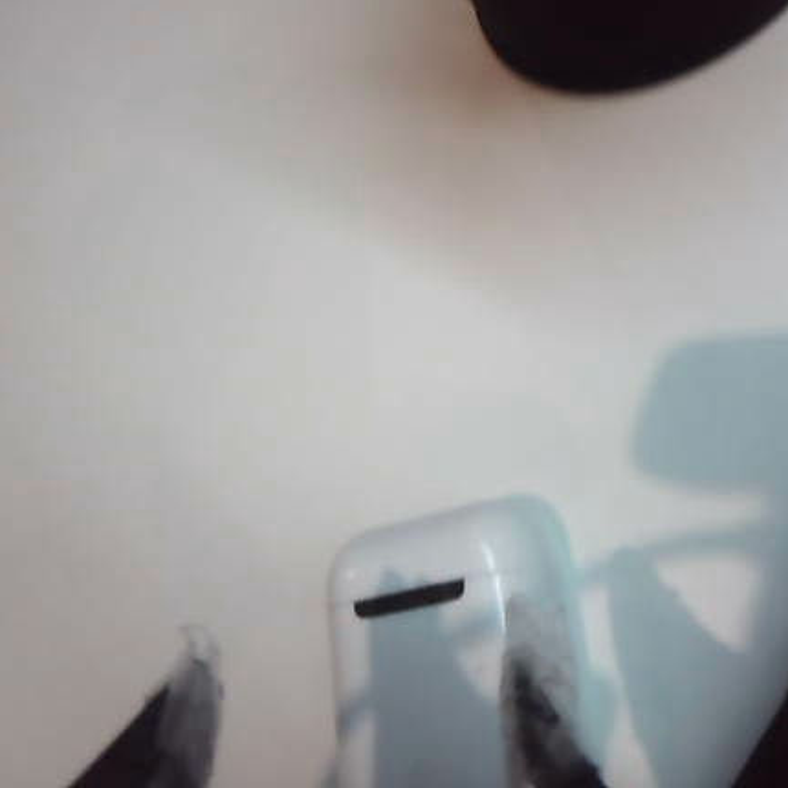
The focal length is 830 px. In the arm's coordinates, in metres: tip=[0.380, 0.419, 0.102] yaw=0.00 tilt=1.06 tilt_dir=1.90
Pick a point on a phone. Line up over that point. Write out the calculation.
Phone: pixel (435, 669)
Spot straight below the gripper: (506, 685)
Offset right in the picture ~ -0.012 m
Offset up in the picture ~ 0.003 m
Picture right, in the arm's axes = (cos(yaw), sin(yaw)) = (cos(0.00), sin(0.00)) = (1.000, 0.000)
Picture up, in the arm's axes = (-sin(yaw), cos(yaw)) = (0.000, 1.000)
Move = offset right * picture right + offset up * picture up = -0.012 * (1.000, 0.000) + 0.003 * (0.000, 1.000) = (-0.012, 0.003) m
Goal = tip + move = (0.380, 0.419) + (-0.012, 0.003) = (0.368, 0.422) m
Length of the move = sqrt((-0.012)**2 + 0.003**2) = 0.012 m
Lined up to begin with (within 0.02 m)? 0.012 < 0.02, so yes
